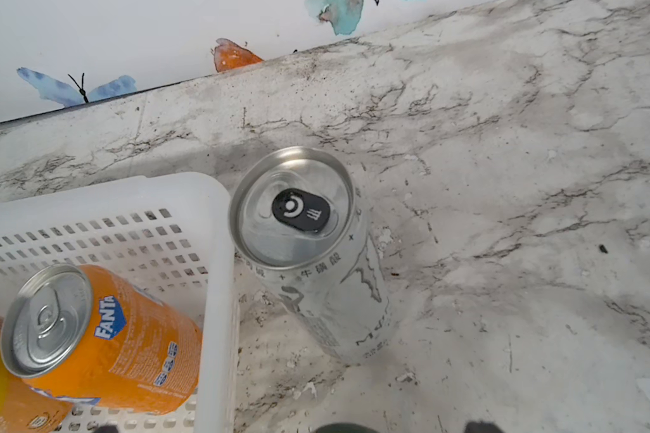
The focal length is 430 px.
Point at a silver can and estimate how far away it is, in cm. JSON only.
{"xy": [299, 217], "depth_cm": 17.0}
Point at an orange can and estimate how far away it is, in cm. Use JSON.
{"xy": [100, 344], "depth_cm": 20.9}
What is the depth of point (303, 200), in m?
0.173
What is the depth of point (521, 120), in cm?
32.3
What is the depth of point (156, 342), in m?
0.243
